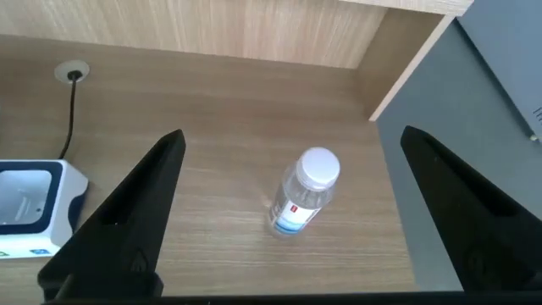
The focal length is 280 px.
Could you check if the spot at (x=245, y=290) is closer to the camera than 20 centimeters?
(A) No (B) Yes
(A) No
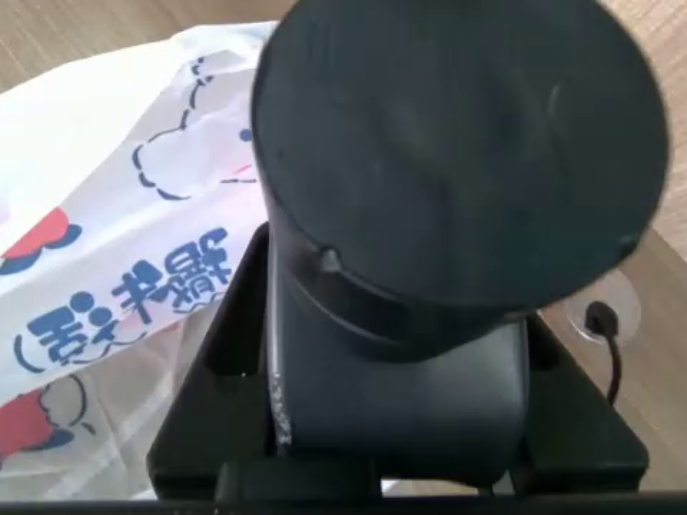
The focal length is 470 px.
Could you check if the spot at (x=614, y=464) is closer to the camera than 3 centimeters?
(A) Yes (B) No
(B) No
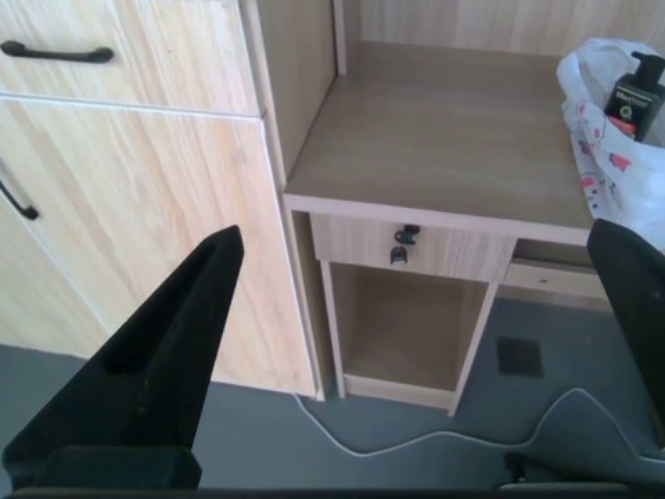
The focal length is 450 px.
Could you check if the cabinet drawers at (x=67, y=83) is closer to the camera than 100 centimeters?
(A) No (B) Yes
(B) Yes
